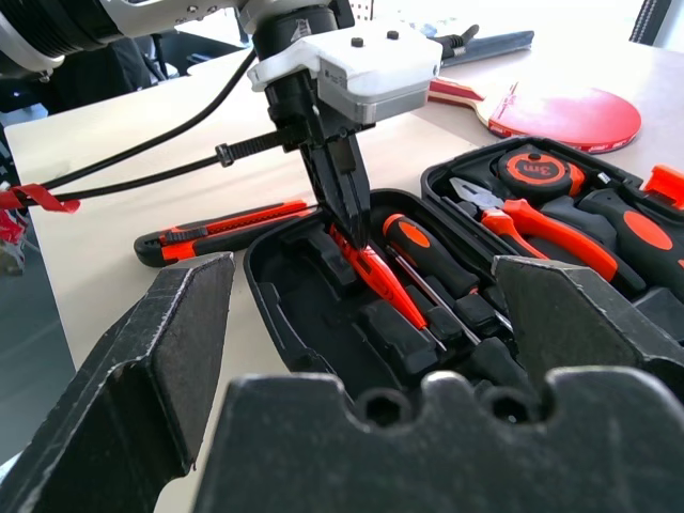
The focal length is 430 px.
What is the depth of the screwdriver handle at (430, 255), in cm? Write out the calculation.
True size ≈ 2.2 cm
Edge pixels: (418, 269), (441, 243)
Size in pixels = √((441 - 418)² + (269 - 243)²) = 35 px
Depth = focal length × true size / size in pixels = 430 × 2.2 / 35 = 27.0 cm
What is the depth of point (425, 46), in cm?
16.1
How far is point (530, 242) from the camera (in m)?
0.274
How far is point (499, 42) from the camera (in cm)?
55.9
